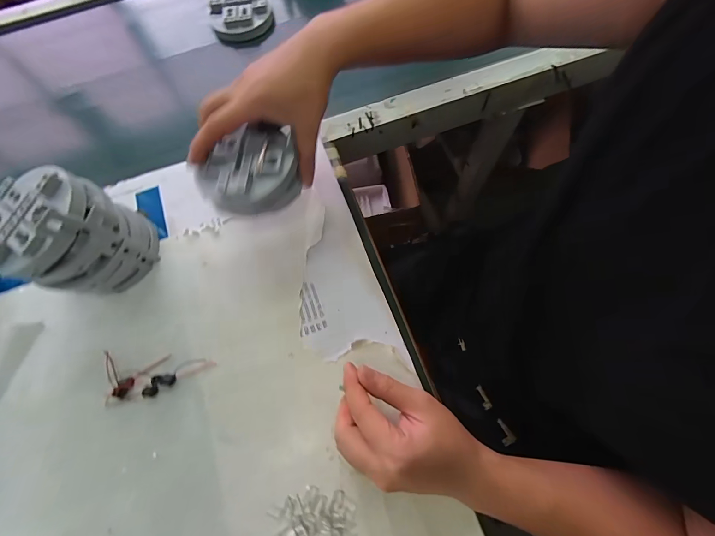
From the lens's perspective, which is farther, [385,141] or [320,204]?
[385,141]

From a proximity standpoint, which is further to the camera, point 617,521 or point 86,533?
point 86,533

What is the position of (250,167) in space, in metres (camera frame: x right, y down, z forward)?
(-0.102, -0.096, 0.303)

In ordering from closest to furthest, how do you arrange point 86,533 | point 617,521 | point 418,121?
point 617,521 → point 86,533 → point 418,121

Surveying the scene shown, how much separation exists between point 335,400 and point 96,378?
0.26 metres

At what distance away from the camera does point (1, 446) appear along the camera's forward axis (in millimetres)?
315

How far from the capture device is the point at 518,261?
0.38 m

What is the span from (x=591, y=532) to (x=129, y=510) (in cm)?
41.0

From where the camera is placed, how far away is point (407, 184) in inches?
32.36

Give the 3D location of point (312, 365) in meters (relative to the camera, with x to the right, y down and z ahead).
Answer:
(-0.048, 0.103, 0.334)

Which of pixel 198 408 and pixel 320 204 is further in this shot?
pixel 320 204

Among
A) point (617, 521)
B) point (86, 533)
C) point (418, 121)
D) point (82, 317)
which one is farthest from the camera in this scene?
point (418, 121)

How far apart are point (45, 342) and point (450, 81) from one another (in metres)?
0.60

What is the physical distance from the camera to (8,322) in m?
0.36

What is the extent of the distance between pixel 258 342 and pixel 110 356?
161mm

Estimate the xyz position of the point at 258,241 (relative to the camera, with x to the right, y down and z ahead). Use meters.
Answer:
(-0.121, -0.032, 0.386)

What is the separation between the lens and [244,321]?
357 mm

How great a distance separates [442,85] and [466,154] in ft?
0.96

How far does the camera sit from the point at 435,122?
1.513 feet

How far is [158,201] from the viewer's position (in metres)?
0.41

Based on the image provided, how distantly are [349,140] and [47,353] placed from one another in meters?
0.44

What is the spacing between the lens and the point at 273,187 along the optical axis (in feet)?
1.00

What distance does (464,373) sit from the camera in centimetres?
46.8
